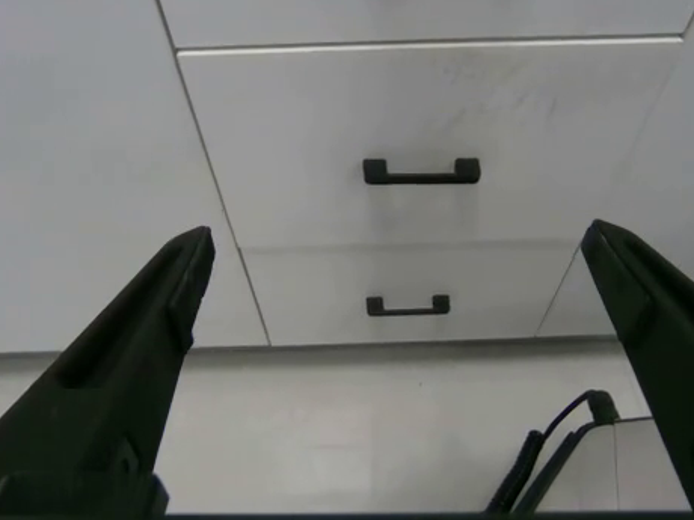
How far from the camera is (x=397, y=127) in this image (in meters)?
0.416

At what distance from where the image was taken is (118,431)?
79mm

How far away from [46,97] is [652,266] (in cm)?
44.9

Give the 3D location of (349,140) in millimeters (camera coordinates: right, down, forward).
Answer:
(2, -100, 425)

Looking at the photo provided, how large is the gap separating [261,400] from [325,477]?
0.145 m

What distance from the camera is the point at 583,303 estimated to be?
0.609 metres

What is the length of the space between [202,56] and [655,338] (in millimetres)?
369

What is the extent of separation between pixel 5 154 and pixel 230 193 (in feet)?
0.636

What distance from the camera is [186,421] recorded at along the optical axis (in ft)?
2.313

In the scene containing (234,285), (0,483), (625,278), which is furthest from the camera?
(234,285)

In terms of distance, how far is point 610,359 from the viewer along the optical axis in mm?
741

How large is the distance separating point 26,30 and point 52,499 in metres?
0.408

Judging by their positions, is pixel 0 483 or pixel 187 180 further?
pixel 187 180

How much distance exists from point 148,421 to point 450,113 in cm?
36.9

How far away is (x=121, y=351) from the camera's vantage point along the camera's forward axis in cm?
9.0

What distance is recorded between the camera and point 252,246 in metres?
0.523

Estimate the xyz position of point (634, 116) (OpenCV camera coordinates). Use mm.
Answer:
(241, -120, 409)

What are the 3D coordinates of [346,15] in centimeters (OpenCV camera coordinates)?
(0.0, -17.0, 35.2)

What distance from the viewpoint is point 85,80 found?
0.395 meters

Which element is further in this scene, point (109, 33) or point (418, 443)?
point (418, 443)

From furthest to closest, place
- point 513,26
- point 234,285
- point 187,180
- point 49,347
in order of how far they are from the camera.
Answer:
1. point 49,347
2. point 234,285
3. point 187,180
4. point 513,26

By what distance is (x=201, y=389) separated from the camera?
0.734 meters
